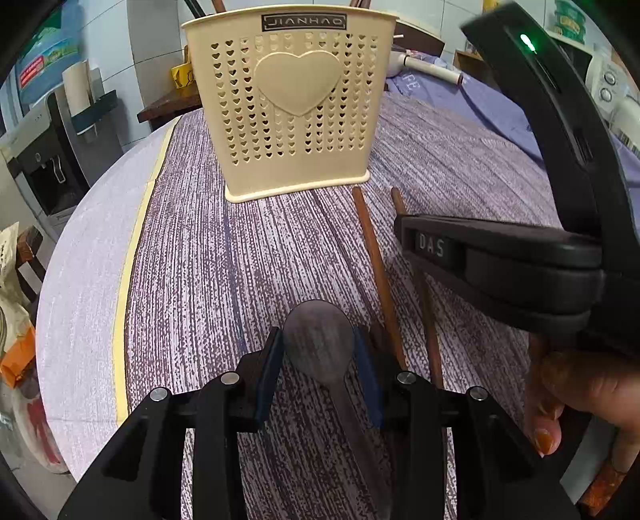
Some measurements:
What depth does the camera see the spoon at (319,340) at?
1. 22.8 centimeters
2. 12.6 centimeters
2

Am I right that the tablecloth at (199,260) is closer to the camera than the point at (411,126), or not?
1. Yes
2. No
1

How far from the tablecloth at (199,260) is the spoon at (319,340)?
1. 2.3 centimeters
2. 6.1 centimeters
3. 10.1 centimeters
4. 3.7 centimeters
3

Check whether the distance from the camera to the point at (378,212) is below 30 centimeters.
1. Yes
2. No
1

